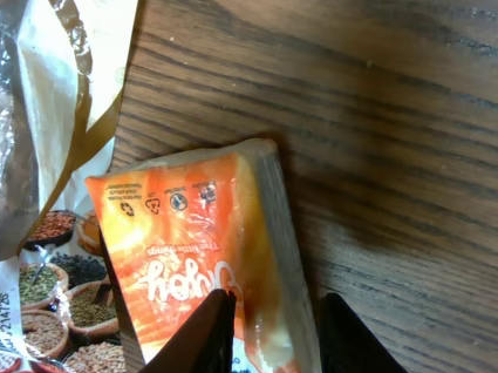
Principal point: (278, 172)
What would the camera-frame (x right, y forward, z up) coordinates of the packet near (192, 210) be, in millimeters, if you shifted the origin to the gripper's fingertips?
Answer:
[-22, 4, 25]
